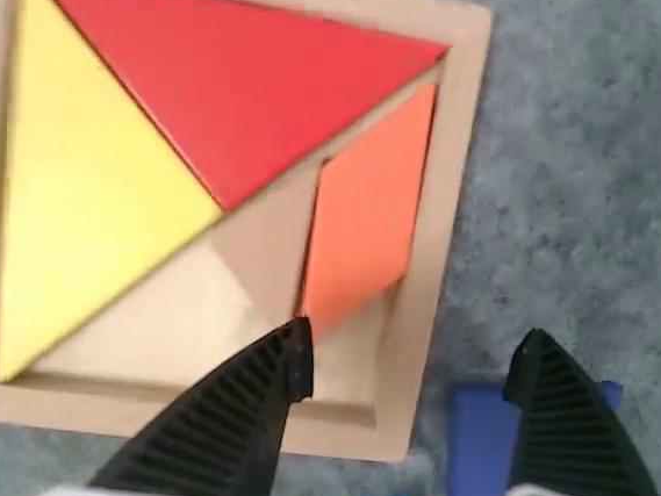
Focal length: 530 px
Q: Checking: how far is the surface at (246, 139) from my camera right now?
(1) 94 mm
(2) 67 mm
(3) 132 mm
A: 3
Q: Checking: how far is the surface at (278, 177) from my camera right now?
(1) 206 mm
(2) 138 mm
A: 2
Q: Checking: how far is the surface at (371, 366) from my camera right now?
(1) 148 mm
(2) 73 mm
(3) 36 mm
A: 1
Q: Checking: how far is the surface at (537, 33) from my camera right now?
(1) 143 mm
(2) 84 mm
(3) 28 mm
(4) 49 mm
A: 1
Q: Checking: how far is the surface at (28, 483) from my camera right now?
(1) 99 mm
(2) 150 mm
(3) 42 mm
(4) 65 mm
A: 2
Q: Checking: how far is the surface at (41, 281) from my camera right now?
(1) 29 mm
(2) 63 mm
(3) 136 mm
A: 3
